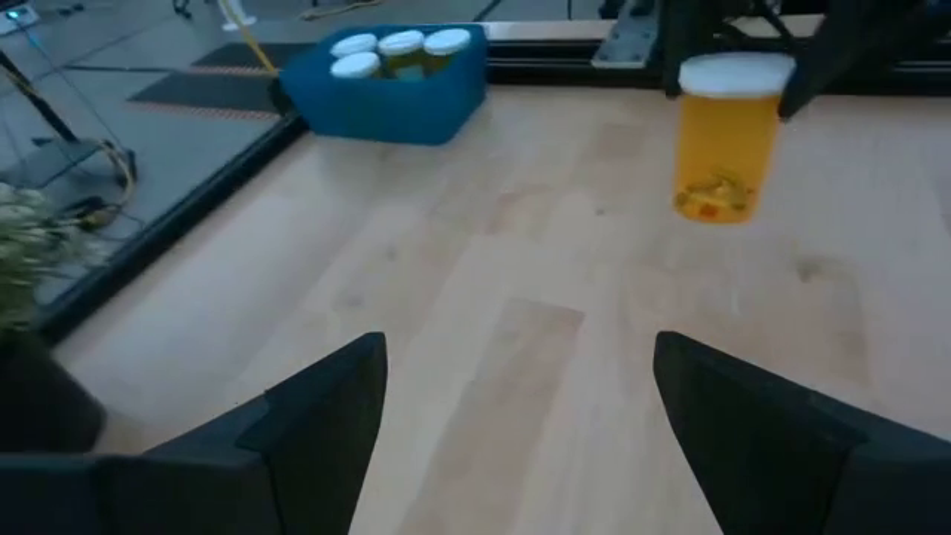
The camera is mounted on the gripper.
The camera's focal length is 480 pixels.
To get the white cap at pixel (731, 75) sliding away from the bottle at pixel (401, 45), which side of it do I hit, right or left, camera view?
left
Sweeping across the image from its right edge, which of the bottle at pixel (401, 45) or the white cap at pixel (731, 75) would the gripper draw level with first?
the white cap
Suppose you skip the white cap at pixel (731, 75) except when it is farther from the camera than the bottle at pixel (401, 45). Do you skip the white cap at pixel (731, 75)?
yes
